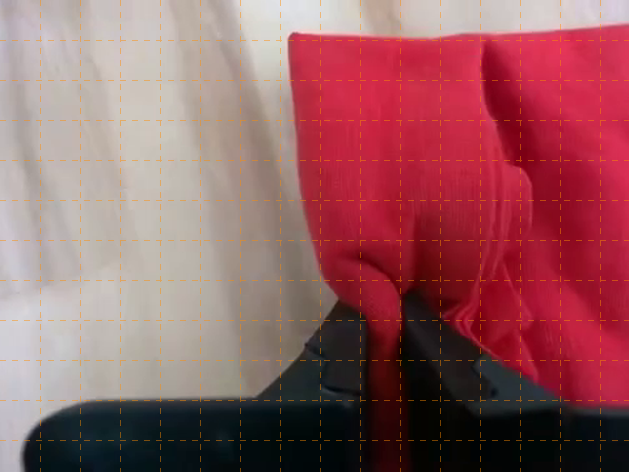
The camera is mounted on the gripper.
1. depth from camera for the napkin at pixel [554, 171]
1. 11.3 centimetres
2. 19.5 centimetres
1
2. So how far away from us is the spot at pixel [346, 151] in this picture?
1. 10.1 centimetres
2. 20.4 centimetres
1
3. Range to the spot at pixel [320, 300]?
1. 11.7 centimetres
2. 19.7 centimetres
1
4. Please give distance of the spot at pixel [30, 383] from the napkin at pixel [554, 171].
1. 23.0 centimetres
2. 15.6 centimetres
2
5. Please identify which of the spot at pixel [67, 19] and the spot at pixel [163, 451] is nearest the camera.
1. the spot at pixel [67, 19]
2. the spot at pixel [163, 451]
2
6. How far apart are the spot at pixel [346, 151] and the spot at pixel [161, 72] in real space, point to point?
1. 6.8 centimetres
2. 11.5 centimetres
1
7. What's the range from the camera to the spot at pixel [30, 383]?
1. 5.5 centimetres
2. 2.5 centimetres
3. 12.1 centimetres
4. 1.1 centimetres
3
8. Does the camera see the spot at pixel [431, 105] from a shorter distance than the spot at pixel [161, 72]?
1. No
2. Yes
2
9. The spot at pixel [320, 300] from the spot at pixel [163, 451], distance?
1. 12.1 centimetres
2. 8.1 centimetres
2
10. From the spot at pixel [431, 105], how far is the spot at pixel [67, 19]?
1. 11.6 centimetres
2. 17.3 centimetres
1
